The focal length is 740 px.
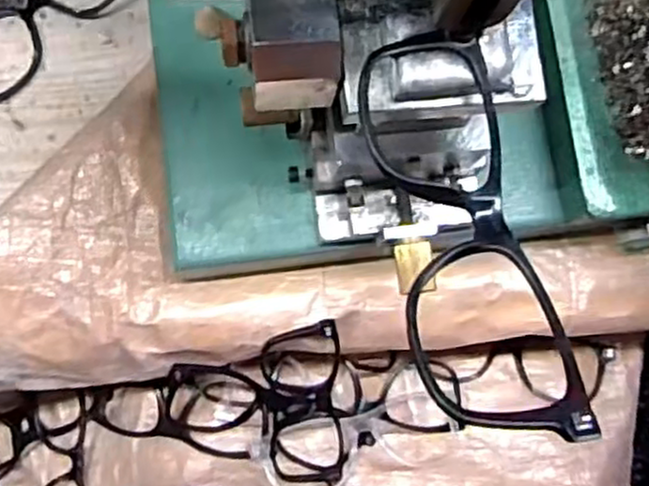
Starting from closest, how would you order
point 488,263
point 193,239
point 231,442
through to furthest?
point 193,239 < point 488,263 < point 231,442

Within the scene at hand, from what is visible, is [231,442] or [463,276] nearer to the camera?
[463,276]

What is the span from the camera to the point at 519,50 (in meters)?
0.269

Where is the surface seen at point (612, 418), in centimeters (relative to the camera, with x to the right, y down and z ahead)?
(20.2, 12.3, 52.7)

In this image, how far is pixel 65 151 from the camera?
1.360 feet

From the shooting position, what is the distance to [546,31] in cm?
38.8

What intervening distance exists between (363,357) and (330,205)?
7.01 inches

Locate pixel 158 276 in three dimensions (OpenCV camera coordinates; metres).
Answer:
(-0.094, 0.019, 0.420)

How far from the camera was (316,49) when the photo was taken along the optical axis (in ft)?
0.831

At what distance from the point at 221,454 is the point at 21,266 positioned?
0.184 meters

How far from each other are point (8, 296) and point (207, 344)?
11.0 centimetres

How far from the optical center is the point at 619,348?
0.536m

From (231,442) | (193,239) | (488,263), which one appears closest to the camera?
(193,239)

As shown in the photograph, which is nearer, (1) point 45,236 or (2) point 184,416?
(1) point 45,236

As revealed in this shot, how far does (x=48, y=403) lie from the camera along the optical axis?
58.5cm

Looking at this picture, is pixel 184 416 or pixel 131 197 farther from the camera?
pixel 184 416

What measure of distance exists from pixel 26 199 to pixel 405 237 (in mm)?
208

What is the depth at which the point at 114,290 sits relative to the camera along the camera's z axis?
0.410 m

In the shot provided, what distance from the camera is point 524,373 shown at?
0.533 m

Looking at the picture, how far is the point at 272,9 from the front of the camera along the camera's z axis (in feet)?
0.824

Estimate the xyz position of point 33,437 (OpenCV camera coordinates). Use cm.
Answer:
(-22.6, 15.1, 57.8)

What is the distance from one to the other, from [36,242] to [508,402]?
0.334 m

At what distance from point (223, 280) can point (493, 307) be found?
0.156m
